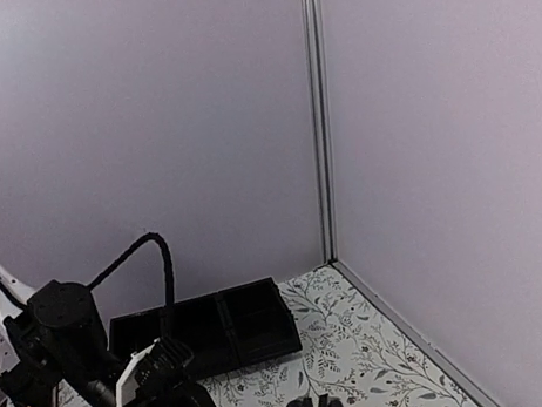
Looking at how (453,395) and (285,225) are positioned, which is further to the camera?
(285,225)

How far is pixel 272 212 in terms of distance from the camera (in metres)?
0.964

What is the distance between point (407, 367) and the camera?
0.661 meters

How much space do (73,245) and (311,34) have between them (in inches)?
27.31

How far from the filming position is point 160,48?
73.3 centimetres

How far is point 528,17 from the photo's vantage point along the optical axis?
358 millimetres

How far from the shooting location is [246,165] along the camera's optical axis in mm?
895

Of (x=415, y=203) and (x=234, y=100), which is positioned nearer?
(x=415, y=203)

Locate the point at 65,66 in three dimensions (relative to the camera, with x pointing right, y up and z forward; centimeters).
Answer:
(-40.3, 26.4, 67.8)

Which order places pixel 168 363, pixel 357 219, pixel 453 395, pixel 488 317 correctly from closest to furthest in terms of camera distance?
pixel 168 363 → pixel 488 317 → pixel 453 395 → pixel 357 219

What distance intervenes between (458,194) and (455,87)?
16.2 centimetres

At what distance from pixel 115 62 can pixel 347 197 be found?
22.84 inches

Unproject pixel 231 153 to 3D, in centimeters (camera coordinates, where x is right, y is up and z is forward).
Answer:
(-8.7, 11.0, 87.1)

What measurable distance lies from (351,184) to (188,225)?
1.237ft

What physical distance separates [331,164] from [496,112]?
0.510 m

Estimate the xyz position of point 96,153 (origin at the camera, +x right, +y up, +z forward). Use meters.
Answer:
(-0.357, 0.103, 0.763)

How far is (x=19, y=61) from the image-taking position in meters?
0.639

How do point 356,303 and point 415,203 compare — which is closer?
point 415,203

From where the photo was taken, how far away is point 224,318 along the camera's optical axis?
751mm

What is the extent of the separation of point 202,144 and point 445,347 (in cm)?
63.9

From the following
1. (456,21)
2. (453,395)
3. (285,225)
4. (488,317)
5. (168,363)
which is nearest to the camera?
(168,363)

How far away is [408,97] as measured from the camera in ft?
2.015

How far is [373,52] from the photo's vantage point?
667mm
